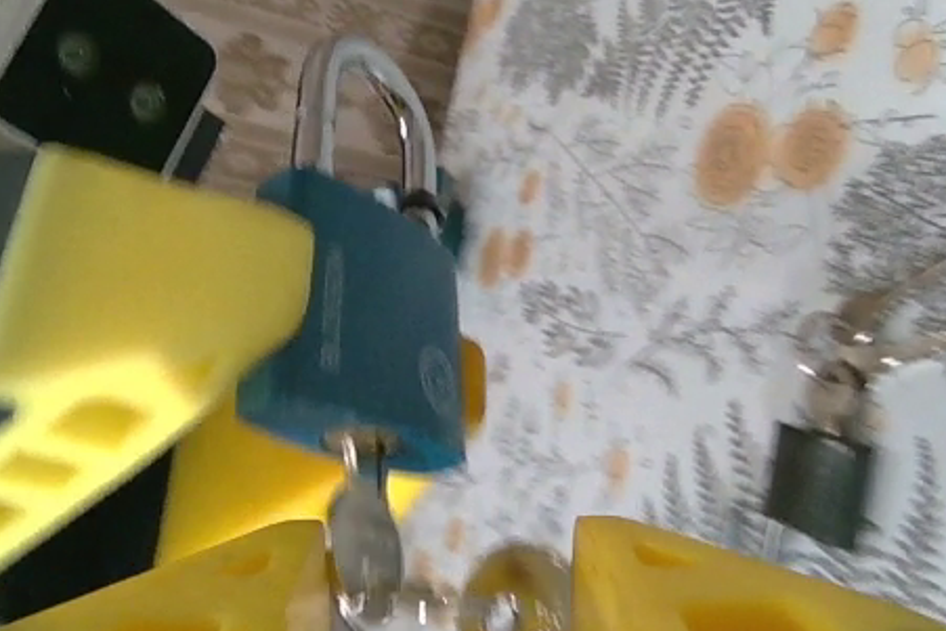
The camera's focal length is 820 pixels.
In the photo, the silver key at 366,537 is found to the left of the gripper.
The gap between the jaw tips and the padlock at 361,323 is about 3.1 cm.
The silver key at 366,537 sits 9.7 cm from the camera.
